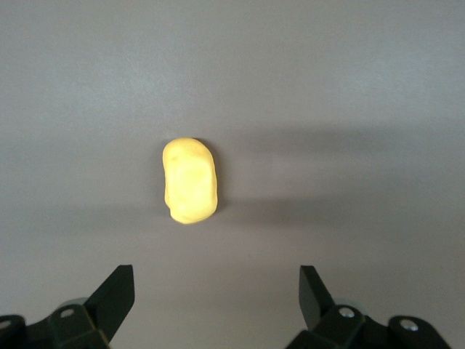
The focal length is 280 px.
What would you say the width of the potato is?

0.050 metres

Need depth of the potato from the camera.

0.270 metres

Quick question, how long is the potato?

0.086 metres

